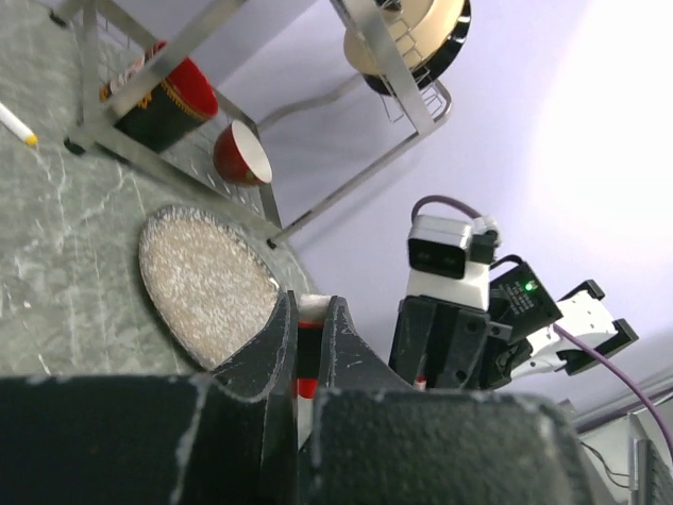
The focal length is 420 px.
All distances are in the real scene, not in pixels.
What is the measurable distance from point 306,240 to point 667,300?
71.6 centimetres

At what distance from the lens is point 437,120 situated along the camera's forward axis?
0.69 m

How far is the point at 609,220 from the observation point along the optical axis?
2.587 feet

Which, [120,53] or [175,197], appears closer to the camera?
[175,197]

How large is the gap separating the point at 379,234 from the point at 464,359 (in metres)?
0.63

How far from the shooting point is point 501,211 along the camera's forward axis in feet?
2.73

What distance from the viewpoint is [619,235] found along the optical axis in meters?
0.79

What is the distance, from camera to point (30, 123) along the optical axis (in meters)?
0.44

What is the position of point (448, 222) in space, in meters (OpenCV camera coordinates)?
(0.078, -0.021, 0.290)

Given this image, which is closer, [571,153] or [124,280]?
[124,280]

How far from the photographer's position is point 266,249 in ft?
2.51

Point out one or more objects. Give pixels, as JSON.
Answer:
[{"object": "red cap", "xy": [306, 356]}]

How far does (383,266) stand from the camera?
893 millimetres

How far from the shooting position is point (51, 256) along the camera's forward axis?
14.48 inches

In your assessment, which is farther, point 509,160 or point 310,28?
point 310,28

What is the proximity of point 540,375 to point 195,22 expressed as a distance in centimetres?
85.6

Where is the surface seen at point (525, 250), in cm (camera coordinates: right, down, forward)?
(37.7, -0.4, 82.7)

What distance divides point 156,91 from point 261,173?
0.832 ft
